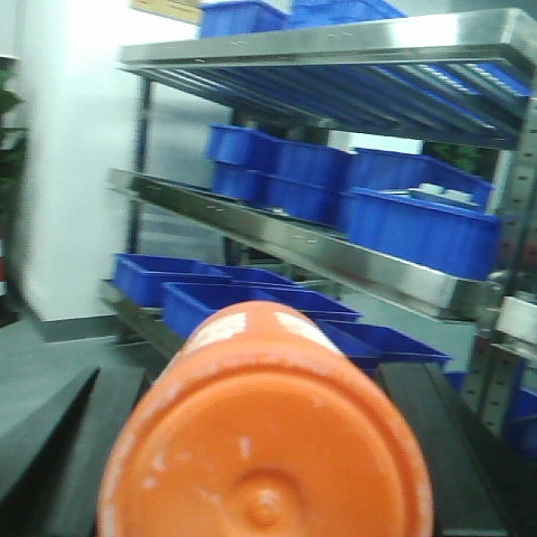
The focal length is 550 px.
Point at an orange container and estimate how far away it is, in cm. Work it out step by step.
Pixel: (265, 459)
Opposite edges: (129, 418), (404, 418)
Apparent size = 404 - 129 = 275 px
True size ≈ 4.0 cm
Distance from the camera = focal length · true size / apparent size = 550 · 4.0 / 275 = 8.0 cm
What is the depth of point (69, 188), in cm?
255.2
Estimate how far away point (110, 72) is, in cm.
254.6
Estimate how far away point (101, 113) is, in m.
2.55
